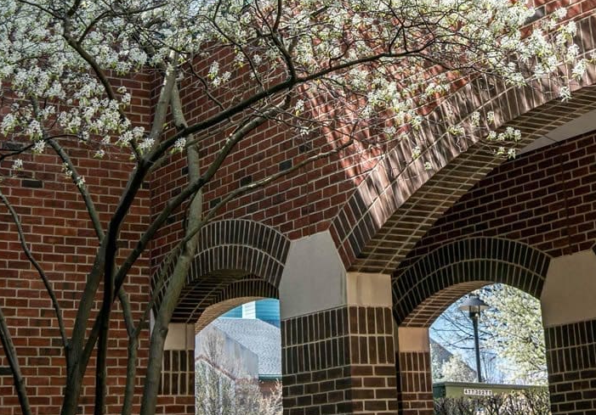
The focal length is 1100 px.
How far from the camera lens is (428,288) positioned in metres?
10.9

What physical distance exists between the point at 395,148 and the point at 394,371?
1715 mm

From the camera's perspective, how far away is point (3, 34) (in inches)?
264

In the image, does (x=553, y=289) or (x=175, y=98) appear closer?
(x=175, y=98)

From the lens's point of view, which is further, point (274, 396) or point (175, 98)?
point (274, 396)

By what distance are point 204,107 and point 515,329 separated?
40.1 ft

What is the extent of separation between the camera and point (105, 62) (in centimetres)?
710

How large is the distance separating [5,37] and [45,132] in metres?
0.65

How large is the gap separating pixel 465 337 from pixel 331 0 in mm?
23990

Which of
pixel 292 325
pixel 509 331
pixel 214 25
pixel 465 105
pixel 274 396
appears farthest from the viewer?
pixel 274 396

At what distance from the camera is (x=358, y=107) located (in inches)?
326

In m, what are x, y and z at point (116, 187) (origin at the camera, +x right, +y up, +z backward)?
(-1.71, 0.19, -10.42)

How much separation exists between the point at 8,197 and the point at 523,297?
41.3 feet

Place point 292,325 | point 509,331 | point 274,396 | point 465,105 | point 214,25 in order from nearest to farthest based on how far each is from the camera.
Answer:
point 214,25
point 465,105
point 292,325
point 509,331
point 274,396

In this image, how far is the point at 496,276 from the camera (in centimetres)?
1016

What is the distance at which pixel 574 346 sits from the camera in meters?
9.26

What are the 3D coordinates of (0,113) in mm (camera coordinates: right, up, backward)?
(-2659, 848, -9926)

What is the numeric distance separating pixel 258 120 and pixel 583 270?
394 cm

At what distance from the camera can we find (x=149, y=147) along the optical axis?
6.63 metres

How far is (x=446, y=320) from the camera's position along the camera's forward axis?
3279 cm

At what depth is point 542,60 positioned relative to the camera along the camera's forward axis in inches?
257

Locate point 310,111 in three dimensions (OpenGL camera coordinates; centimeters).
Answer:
(10, 75, -858)
